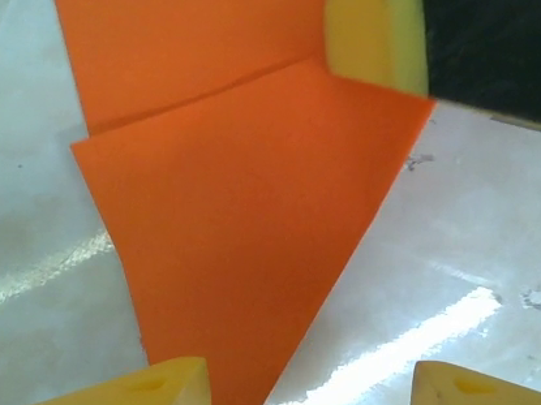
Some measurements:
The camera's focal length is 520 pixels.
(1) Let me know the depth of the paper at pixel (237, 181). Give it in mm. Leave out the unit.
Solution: 130
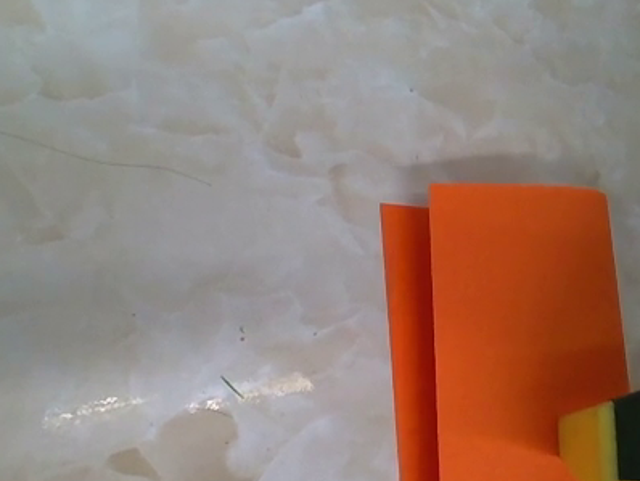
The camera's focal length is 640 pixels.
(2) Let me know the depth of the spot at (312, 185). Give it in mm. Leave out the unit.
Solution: 225
